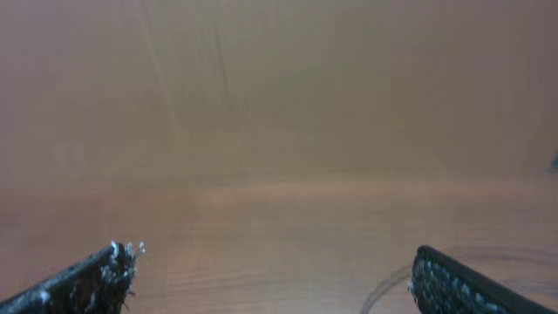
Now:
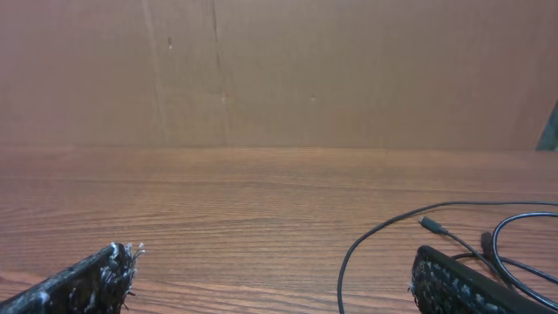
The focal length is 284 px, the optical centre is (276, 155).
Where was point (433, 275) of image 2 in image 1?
on the gripper
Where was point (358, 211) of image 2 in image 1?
[372, 265]
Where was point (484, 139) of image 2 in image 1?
[496, 163]
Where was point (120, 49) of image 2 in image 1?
[139, 106]
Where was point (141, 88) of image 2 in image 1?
[163, 138]
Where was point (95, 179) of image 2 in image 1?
[137, 232]
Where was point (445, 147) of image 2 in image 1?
[456, 172]
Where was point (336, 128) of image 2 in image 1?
[350, 161]
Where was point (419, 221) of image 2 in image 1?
hidden
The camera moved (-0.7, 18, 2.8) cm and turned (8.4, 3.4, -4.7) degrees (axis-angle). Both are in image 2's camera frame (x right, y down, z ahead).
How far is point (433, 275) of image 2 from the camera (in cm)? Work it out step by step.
In image 1: it moves with the camera, so can't triangulate
Depth by eye ≈ 8.4 cm
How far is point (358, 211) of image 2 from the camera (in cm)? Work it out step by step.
In image 1: (372, 265)
Lens distortion: small
Without the rotation = (372, 265) rotated by (-8.4, -3.4, 4.7) degrees = (348, 321)
Shift in y = 321 − 211 = 110 px
Pixels from centre = 321 − 155 = 166 px
Depth = (focal length × move down − pixels from centre × move ahead) / shift = (284 × 18 − 166 × 2.8) / 110 = (5112 − 464.8) / 110 = 4647.2 / 110 = 42.2 cm
